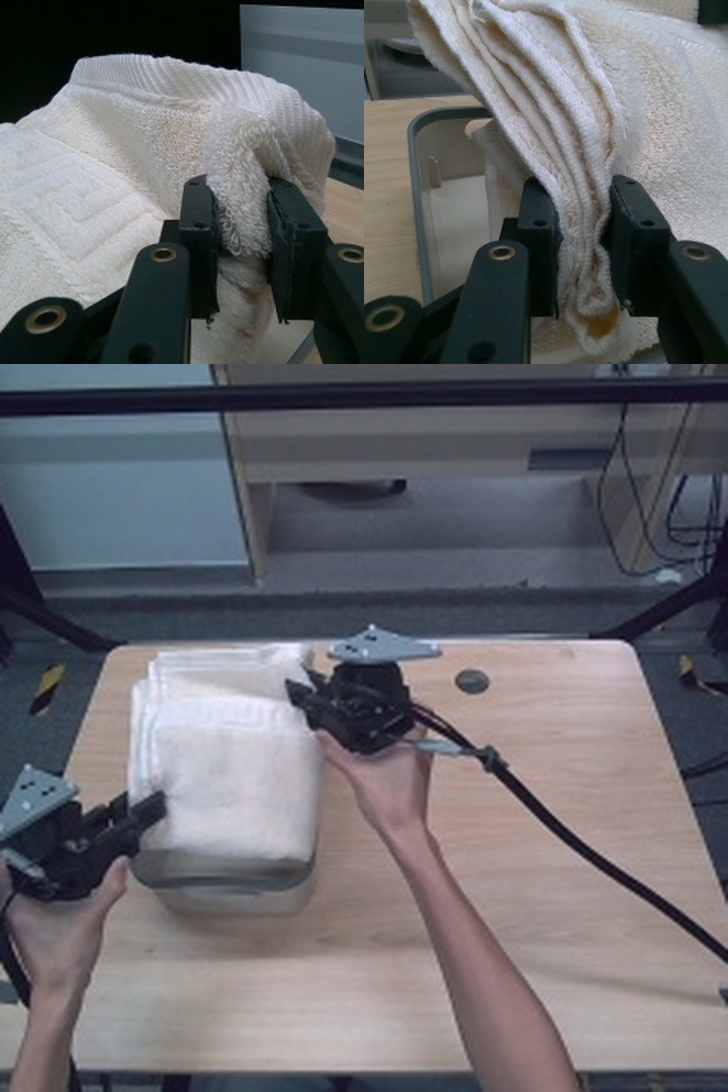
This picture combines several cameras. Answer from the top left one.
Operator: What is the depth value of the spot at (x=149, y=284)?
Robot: ~6.1 cm
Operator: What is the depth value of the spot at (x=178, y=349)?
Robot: ~4.8 cm
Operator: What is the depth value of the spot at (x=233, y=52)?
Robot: ~119.2 cm
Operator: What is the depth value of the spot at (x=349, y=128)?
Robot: ~134.9 cm
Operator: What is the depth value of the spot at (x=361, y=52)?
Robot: ~115.3 cm
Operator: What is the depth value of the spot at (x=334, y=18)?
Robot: ~116.1 cm
